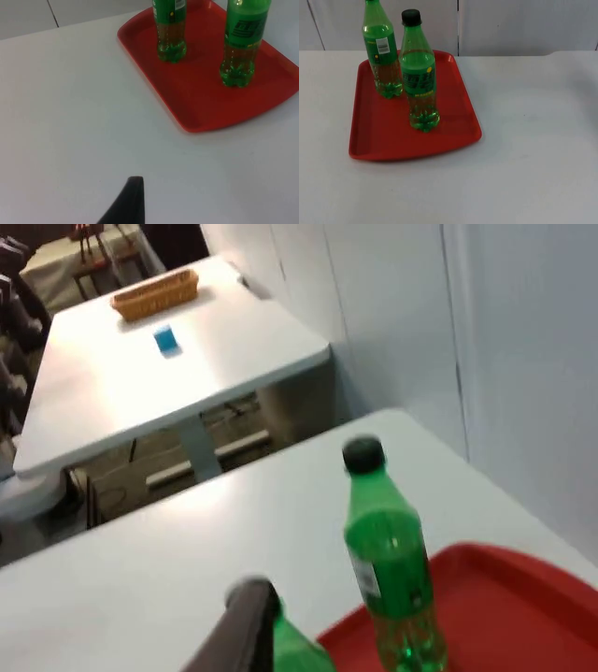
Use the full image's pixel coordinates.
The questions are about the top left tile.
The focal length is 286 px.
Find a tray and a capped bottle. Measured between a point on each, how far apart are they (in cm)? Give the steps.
Tray: pixel (196, 121), depth ≈ 49.1 cm
Capped bottle: pixel (243, 42), depth ≈ 45.4 cm
Difference across the image ≈ 14.2 cm
Depth difference = 49.1 - 45.4 = 3.7 cm
Total distance = √(difference across the image² + depth difference²) = √(14.2² + 3.7²) = 14.7 cm
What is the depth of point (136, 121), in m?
0.505
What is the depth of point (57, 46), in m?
0.662
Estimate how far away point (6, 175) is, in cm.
45.7
